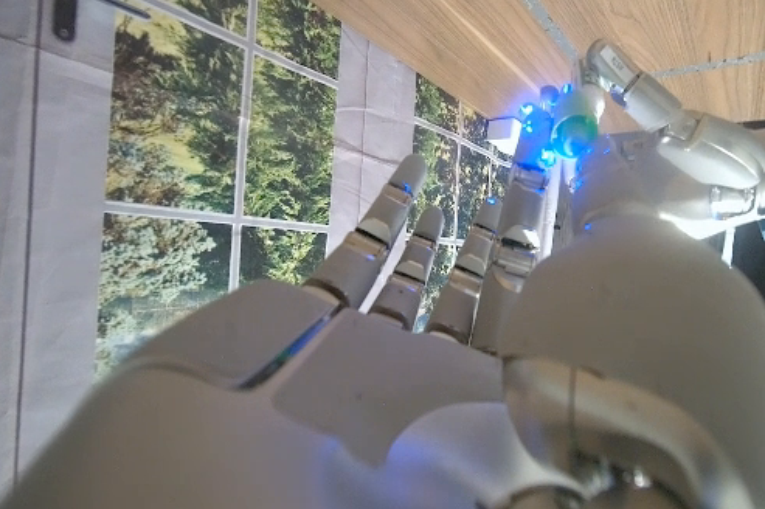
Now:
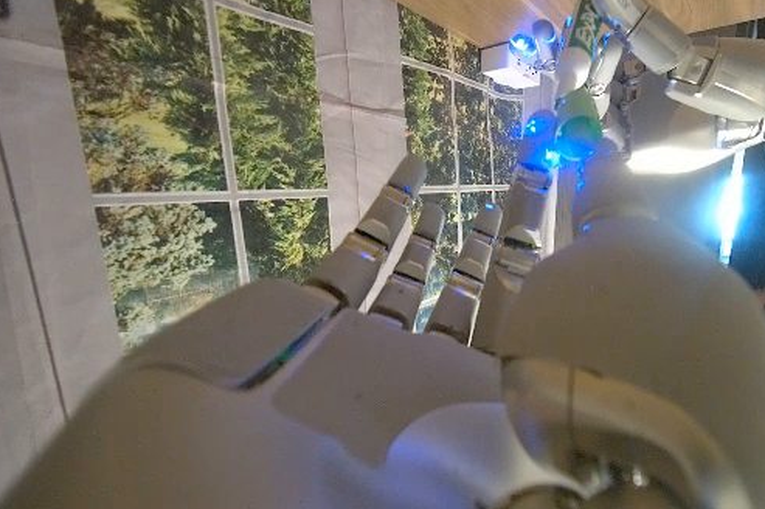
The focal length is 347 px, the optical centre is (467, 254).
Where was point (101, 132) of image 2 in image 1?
[128, 146]
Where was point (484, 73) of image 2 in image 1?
[490, 141]
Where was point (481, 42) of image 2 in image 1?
[489, 114]
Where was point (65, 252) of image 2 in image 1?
[65, 251]
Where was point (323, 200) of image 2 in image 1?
[322, 236]
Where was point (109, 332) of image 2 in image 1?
[86, 337]
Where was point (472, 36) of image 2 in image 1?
[481, 108]
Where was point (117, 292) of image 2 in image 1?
[104, 297]
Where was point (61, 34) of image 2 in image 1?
[114, 61]
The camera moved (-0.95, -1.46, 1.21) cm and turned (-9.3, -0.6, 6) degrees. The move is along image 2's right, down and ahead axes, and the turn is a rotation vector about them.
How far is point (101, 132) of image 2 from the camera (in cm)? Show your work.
Same point in image 1: (128, 146)
Lens distortion: small, but non-square pixels can throw off triangulation
Depth by eye ≈ 33.0 cm
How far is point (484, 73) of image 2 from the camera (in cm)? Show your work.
Same point in image 1: (490, 141)
Lens distortion: small, but non-square pixels can throw off triangulation
Depth by eye ≈ 74.6 cm
